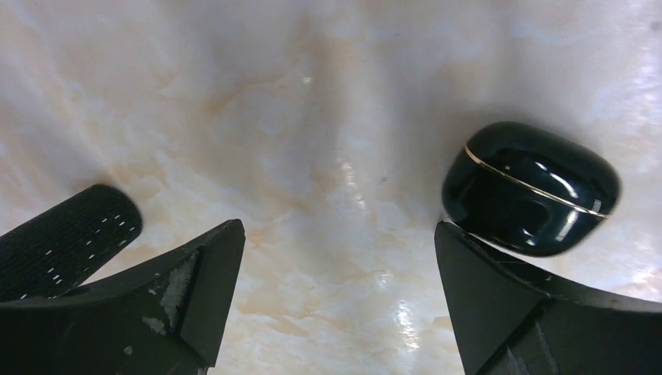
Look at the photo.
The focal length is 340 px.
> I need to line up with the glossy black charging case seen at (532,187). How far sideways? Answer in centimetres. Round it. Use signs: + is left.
-6
